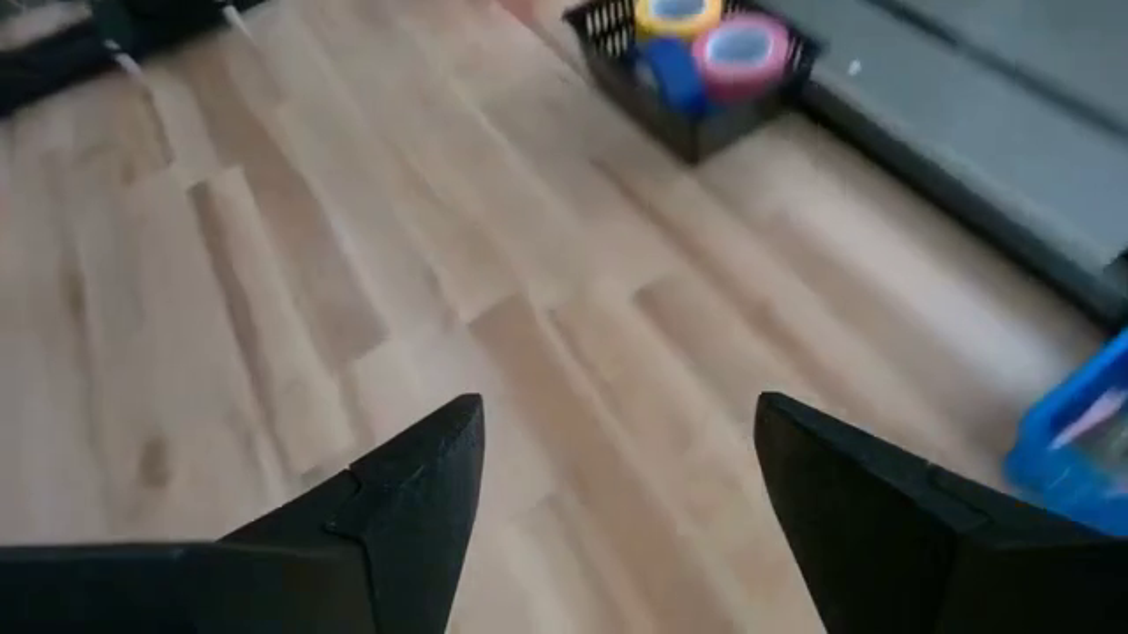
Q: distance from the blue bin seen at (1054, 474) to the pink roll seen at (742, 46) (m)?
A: 0.295 m
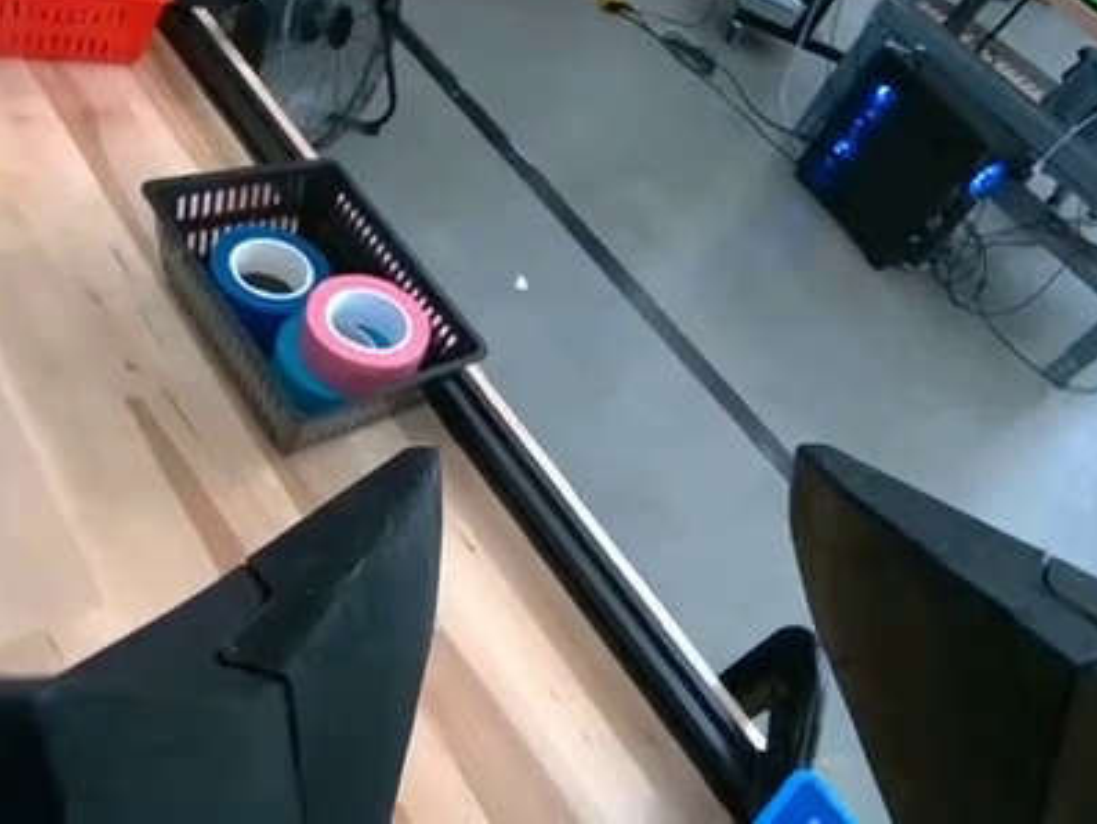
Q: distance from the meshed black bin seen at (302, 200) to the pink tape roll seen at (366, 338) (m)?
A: 0.106 m
